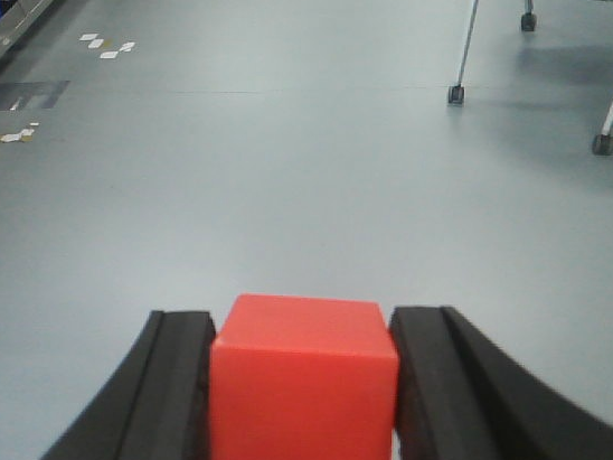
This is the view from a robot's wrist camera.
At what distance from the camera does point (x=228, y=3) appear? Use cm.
226.1 cm.
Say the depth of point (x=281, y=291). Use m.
1.273 m.
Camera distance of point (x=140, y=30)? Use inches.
87.0 in.
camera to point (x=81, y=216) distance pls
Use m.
1.523 m.
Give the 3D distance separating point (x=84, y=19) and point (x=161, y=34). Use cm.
44.1 cm.
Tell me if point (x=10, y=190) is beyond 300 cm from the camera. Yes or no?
No.
